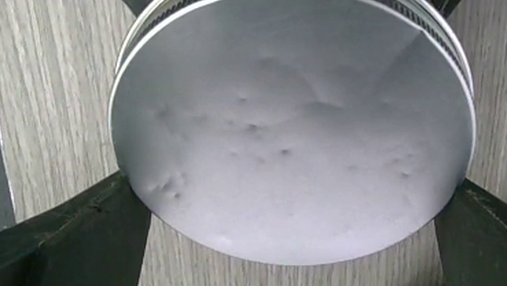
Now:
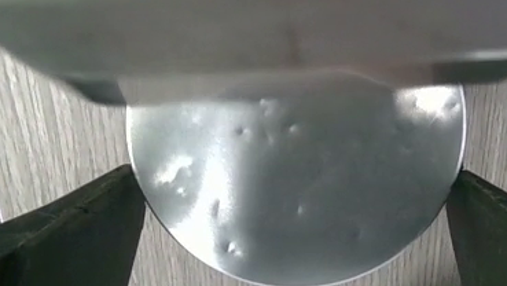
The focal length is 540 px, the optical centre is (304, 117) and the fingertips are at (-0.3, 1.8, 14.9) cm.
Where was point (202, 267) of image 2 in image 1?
[207, 248]
